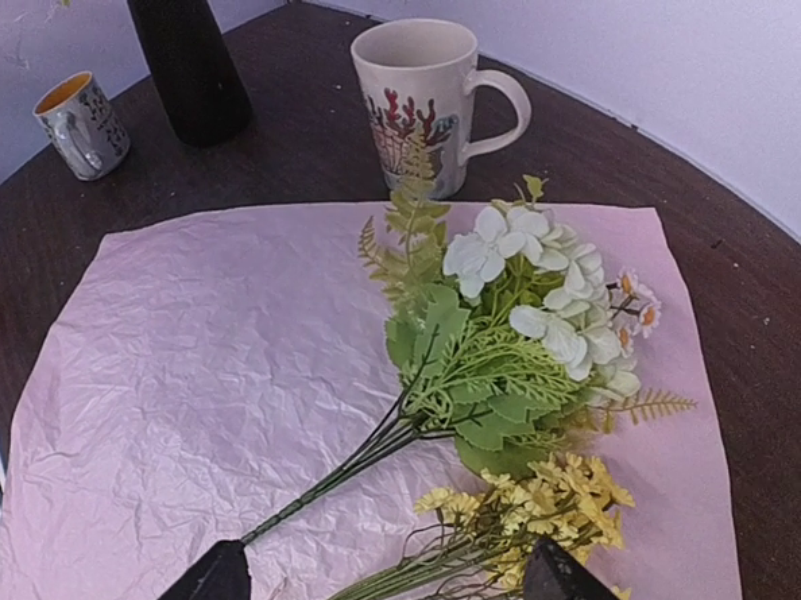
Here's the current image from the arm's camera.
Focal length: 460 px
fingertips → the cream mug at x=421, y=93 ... 287 mm
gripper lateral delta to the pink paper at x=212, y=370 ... left: 124 mm
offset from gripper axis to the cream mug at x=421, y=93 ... right: 28 mm, up: 115 mm
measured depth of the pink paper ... 323 mm
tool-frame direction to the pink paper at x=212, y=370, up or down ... down
